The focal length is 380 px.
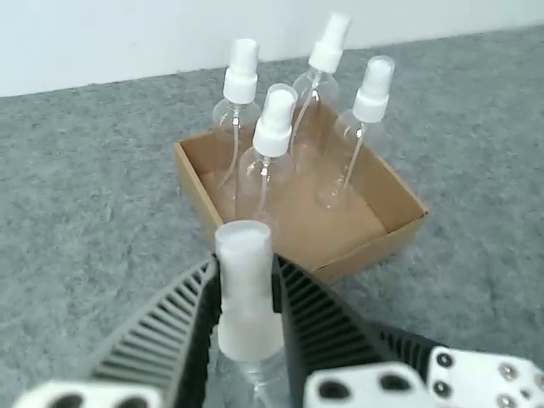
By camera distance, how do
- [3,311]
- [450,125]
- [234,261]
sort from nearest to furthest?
[234,261] < [3,311] < [450,125]

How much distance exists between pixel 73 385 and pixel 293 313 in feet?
0.172

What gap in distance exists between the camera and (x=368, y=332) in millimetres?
89

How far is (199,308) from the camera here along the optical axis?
9.7 cm

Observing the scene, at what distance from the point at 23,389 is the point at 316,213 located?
0.839ft

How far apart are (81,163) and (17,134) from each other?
0.241 feet

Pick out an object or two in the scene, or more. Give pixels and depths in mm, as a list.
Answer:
- box (377, 200): 341 mm

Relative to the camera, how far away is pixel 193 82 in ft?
1.359

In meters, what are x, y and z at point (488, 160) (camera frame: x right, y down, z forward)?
(0.220, -0.048, 0.390)

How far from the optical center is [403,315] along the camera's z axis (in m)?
0.299

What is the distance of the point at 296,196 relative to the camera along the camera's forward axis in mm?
355

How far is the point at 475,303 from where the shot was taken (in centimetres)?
31.1

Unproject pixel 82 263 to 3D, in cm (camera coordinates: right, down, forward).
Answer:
(-15.3, 4.6, 31.2)

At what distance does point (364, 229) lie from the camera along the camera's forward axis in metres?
0.344

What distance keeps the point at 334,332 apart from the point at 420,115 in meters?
0.374

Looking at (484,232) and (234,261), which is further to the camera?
(484,232)

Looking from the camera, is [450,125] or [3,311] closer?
[3,311]

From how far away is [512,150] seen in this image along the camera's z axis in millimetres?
398
